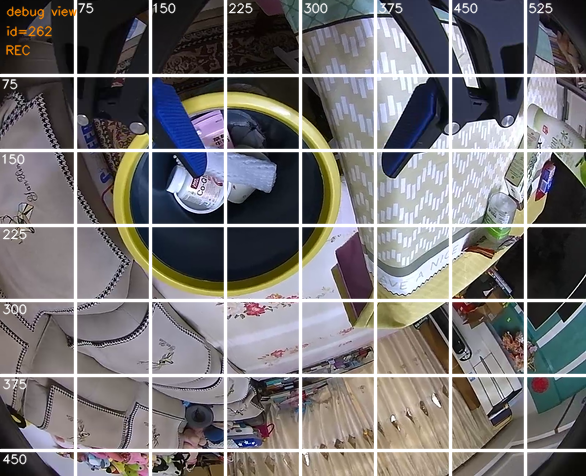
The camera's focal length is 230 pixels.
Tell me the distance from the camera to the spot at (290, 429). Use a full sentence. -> Looking through the camera, the spot at (290, 429) is about 186.2 centimetres away.
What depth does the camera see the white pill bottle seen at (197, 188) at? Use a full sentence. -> In this image, the depth of the white pill bottle seen at (197, 188) is roughly 29.4 centimetres.
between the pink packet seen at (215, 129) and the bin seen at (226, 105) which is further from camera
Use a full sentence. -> Given the pink packet seen at (215, 129) and the bin seen at (226, 105), the farther one from the lens is the pink packet.
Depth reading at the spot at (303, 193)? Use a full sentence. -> The picture puts the spot at (303, 193) at a depth of 29.1 centimetres.
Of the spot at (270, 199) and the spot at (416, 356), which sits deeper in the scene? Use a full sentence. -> Of the two, the spot at (270, 199) and the spot at (416, 356), the farther is the spot at (416, 356).
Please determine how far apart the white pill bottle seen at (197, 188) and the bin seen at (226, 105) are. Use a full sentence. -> The straight-line distance between the white pill bottle seen at (197, 188) and the bin seen at (226, 105) is 17.3 centimetres.
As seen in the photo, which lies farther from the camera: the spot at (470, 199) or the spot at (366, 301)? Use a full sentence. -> From the camera's viewpoint, the farther of the spot at (470, 199) and the spot at (366, 301) is the spot at (366, 301).
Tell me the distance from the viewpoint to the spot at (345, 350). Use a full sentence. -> Along the camera's viewing axis, the spot at (345, 350) is 205.2 centimetres out.
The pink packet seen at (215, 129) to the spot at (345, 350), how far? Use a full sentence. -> The pink packet seen at (215, 129) and the spot at (345, 350) are 230.2 centimetres apart.
